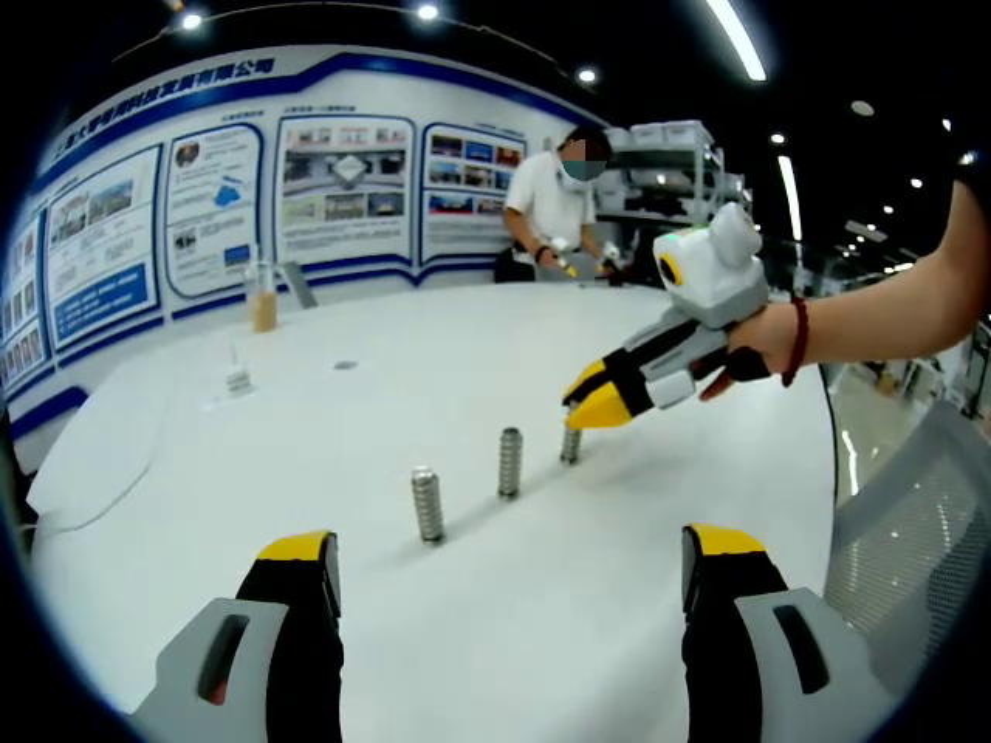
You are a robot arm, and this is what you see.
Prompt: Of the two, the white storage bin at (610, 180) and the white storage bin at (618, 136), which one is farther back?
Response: The white storage bin at (610, 180)

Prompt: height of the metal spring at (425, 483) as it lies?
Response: 5.7 cm

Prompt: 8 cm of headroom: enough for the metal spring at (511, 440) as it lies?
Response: Yes

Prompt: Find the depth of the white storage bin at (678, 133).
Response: 161.8 cm

